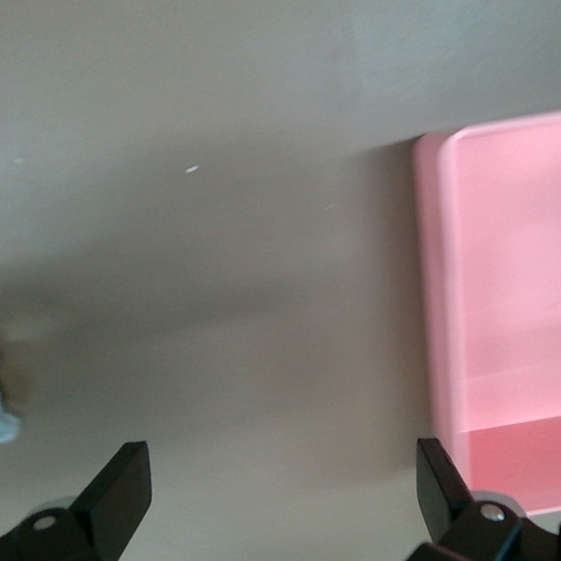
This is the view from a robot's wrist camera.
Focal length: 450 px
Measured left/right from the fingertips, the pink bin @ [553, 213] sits 0.219m right.
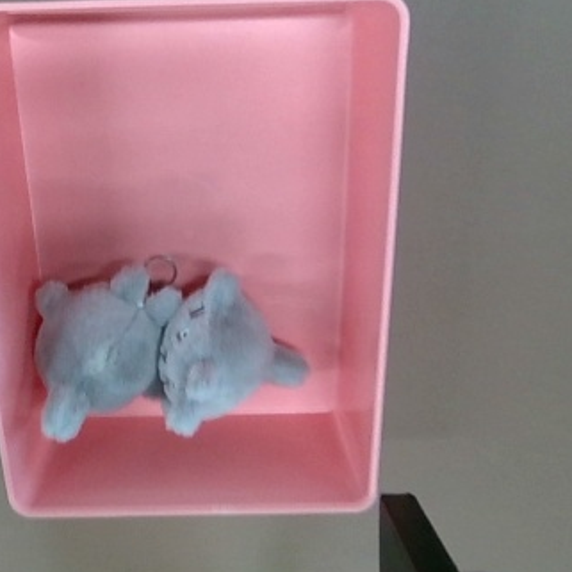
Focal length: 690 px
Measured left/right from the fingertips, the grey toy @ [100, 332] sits 0.065m left.
